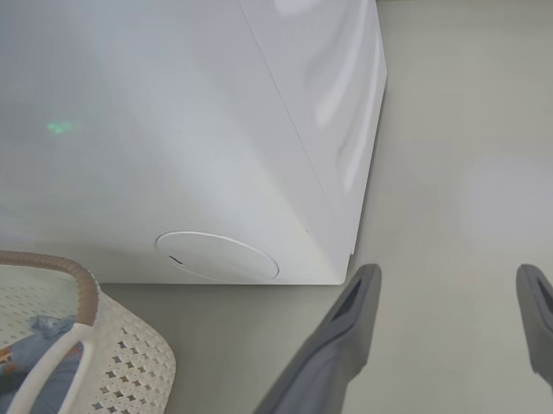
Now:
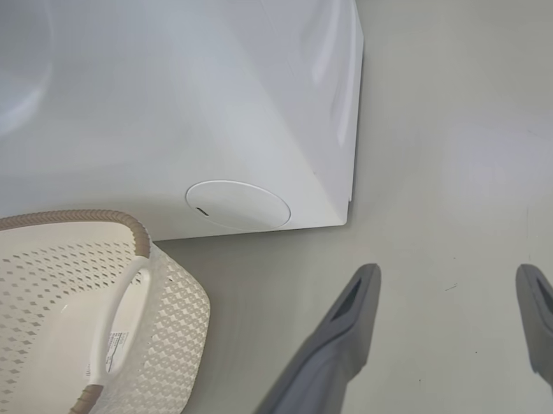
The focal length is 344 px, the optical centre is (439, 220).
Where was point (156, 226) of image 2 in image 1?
[126, 269]
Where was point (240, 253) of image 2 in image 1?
[218, 307]
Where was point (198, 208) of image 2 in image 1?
[170, 256]
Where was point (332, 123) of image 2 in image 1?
[337, 168]
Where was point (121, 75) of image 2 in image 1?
[67, 105]
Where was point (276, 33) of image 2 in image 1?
[271, 66]
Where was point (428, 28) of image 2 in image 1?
[456, 67]
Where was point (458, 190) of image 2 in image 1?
[477, 254]
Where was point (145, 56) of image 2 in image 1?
[94, 85]
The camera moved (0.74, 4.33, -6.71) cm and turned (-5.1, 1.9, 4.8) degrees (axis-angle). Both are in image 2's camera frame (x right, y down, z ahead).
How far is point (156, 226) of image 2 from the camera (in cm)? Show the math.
In image 1: (126, 269)
Lens distortion: too large to triangulate
Depth ≈ 42.3 cm
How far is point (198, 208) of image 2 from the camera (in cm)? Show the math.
In image 1: (170, 256)
Lens distortion: too large to triangulate
Depth ≈ 39.4 cm
